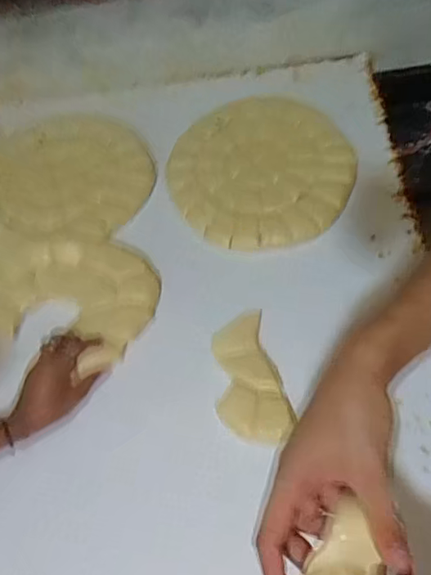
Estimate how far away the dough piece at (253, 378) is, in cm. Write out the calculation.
Endpoints: (234, 318), (277, 446)
Real span ≈ 16.1 cm
Apparent span = √((277 - 234)² + (446 - 318)²) = 135 px
Focal length ≈ 520 px
Distance from the camera = focal length × real span / apparent span = 520 × 16.1 / 135 = 62.0 cm
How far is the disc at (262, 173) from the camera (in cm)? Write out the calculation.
Endpoints: (165, 171), (358, 171)
Real span ≈ 28.3 cm
Apparent span = 358 - 165 = 193 px
Distance from the camera = focal length × real span / apparent span = 520 × 28.3 / 193 = 76.2 cm
